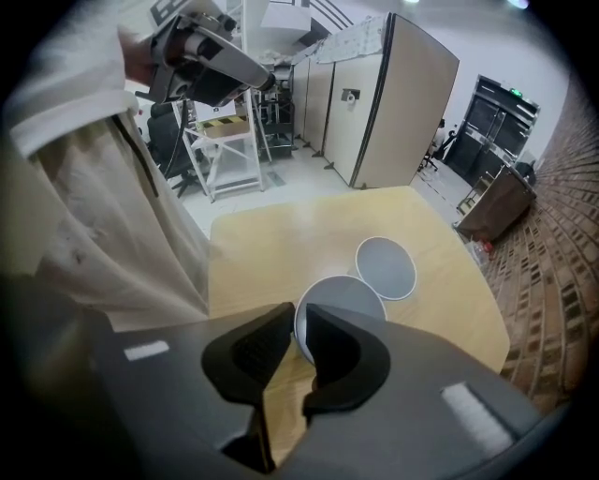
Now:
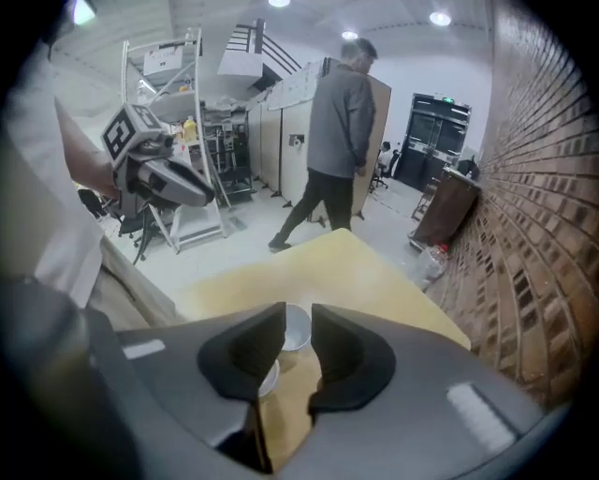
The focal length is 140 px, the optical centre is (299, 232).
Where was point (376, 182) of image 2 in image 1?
[426, 161]
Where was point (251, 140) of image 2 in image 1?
[295, 95]
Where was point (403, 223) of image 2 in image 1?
[448, 212]
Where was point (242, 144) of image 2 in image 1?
[285, 101]
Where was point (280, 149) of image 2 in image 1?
[328, 106]
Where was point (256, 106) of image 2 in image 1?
[304, 59]
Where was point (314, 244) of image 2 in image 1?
[381, 193]
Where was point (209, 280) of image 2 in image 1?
[257, 210]
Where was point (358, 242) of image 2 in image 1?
[427, 204]
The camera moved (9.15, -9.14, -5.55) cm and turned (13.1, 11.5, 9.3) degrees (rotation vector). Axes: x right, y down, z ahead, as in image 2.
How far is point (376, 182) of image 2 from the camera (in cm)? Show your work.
Same point in image 1: (426, 161)
Lens distortion: too large to triangulate
Depth by eye ≈ 347.4 cm
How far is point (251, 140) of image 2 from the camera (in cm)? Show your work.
Same point in image 1: (295, 95)
Lens distortion: too large to triangulate
Depth by eye ≈ 291.5 cm
